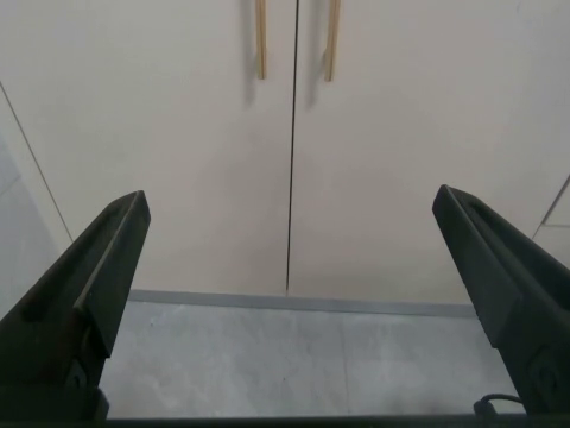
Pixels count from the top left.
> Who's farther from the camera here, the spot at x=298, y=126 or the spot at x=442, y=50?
The spot at x=298, y=126
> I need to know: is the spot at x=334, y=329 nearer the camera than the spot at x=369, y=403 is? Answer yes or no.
No
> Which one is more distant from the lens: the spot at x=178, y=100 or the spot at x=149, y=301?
The spot at x=149, y=301
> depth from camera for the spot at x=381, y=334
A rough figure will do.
0.83 m
